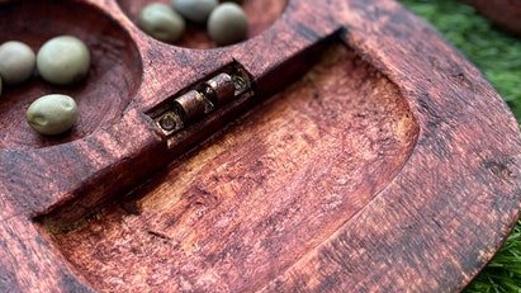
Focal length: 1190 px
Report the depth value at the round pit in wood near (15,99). About 14.3in from the camera.
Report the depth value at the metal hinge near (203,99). About 13.6in from the camera.
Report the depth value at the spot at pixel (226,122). About 14.0in from the camera.
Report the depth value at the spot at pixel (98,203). About 13.1in from the camera.
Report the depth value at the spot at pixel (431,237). About 12.4in from the camera.
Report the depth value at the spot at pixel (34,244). About 12.2in from the camera.
